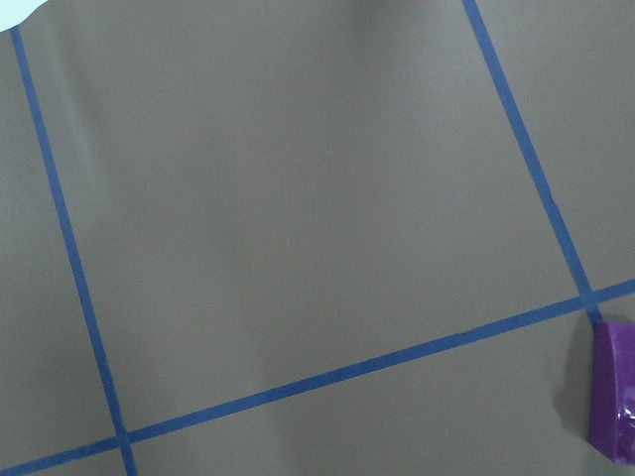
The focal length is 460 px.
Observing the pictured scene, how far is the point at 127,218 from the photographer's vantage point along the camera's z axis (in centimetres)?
41.4

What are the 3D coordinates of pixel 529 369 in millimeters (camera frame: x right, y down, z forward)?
(166, 101, 362)

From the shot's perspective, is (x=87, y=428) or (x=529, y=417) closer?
(x=529, y=417)

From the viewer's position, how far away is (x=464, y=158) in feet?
1.24

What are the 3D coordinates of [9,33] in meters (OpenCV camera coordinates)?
(-0.298, -0.201, 0.443)

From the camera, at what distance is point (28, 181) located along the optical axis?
42.9cm

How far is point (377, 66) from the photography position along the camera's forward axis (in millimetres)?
394

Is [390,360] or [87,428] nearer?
[390,360]

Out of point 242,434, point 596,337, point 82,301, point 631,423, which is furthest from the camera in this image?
point 82,301

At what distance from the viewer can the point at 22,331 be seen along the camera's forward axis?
1.375ft

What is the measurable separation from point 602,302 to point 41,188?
49.2 cm

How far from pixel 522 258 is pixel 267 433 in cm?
25.3

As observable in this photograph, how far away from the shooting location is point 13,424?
1.359 feet

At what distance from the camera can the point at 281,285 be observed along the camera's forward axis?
392mm

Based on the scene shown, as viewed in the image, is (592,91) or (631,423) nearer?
(631,423)

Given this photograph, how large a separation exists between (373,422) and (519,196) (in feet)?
0.71

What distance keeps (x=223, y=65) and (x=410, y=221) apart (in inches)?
8.47

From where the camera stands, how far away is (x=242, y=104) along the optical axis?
0.41 metres

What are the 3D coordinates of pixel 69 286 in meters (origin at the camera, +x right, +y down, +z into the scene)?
(-0.224, 0.041, 0.416)

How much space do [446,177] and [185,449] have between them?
0.32m

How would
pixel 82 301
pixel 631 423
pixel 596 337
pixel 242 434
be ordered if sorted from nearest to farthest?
pixel 631 423
pixel 596 337
pixel 242 434
pixel 82 301

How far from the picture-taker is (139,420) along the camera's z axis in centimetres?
39.9

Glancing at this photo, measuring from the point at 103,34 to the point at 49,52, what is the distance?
0.06 metres
